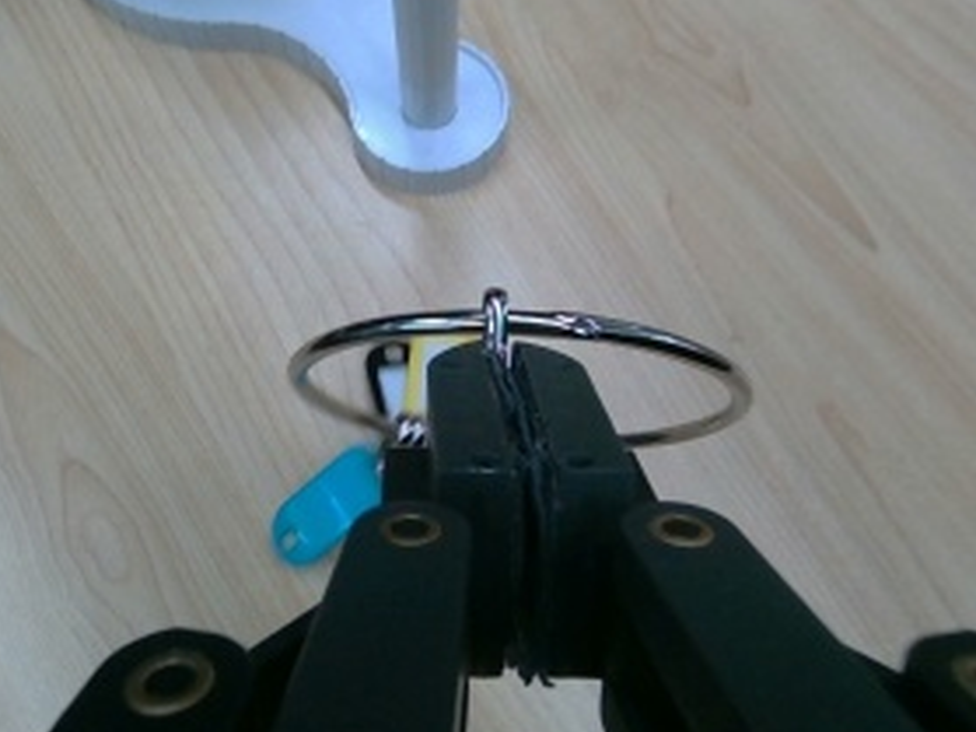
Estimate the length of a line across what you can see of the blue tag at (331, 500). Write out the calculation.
Real span: about 4.2 cm
Edges: (279, 553), (376, 456)
Span in pixels = sqrt((376 - 279)^2 + (553 - 456)^2) = 137 px
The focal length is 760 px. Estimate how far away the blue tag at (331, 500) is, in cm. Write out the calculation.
Depth = focal length * real span / span in pixels = 760 * 4.2 / 137 = 23.3 cm
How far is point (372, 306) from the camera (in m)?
0.267
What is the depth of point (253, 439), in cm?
25.2
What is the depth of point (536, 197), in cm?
27.9
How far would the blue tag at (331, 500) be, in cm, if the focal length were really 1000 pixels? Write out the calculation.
Depth = focal length * real span / span in pixels = 1000 * 4.2 / 137 = 30.7 cm
